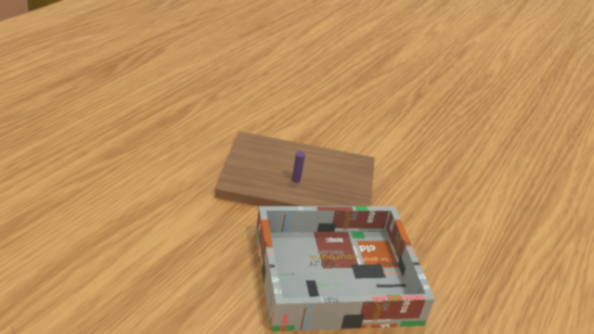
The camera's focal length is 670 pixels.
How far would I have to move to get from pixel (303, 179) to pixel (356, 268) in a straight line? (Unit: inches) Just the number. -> 3.5
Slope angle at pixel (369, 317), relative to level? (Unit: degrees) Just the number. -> 90
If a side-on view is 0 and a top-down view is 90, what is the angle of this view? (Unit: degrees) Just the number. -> 35
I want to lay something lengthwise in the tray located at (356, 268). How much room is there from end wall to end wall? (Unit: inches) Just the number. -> 3.3
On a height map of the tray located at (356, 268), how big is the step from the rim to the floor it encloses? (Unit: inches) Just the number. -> 0.7
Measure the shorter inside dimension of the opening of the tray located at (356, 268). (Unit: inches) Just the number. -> 2.9
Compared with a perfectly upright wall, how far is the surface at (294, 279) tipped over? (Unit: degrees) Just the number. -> 90
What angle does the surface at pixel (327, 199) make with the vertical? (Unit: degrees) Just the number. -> 90
